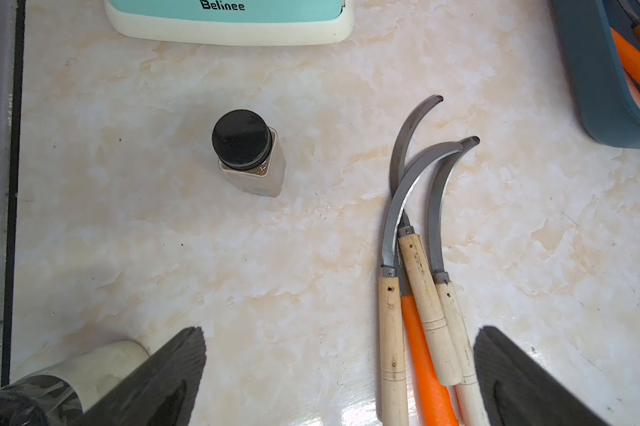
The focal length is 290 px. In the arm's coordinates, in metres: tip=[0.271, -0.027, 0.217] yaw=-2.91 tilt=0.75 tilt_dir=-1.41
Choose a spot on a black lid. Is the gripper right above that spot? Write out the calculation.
Black lid: at (247, 152)
Where the gripper would land: (323, 295)
Error right in the image ~ -0.060 m
Error up in the image ~ 0.100 m
Image right, in the arm's axes = (cos(yaw), sin(yaw)) = (cos(-2.91), sin(-2.91)) = (-0.973, -0.230)
Image up, in the arm's axes = (-sin(yaw), cos(yaw)) = (0.230, -0.973)
Move = error right * image right + error up * image up = -0.060 * (-0.973, -0.230) + 0.100 * (0.230, -0.973) = (0.081, -0.083) m
Target = tip + move = (0.271, -0.027) + (0.081, -0.083) = (0.352, -0.110) m
Length of the move = sqrt(0.081**2 + (-0.083)**2) = 0.116 m
Lined up (within 0.02 m)? 0.116 >= 0.02, so no
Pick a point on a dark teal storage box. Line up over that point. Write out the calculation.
Dark teal storage box: at (578, 68)
Where the gripper would land: (323, 295)
Error right in the image ~ 0.305 m
Error up in the image ~ 0.240 m
Image right, in the arm's axes = (cos(yaw), sin(yaw)) = (cos(-2.91), sin(-2.91)) = (-0.973, -0.230)
Image up, in the arm's axes = (-sin(yaw), cos(yaw)) = (0.230, -0.973)
Move = error right * image right + error up * image up = 0.305 * (-0.973, -0.230) + 0.240 * (0.230, -0.973) = (-0.242, -0.304) m
Target = tip + move = (0.271, -0.027) + (-0.242, -0.304) = (0.029, -0.331) m
Length of the move = sqrt((-0.242)**2 + (-0.304)**2) = 0.389 m
Already lined up (within 0.02 m)? 0.389 >= 0.02, so no
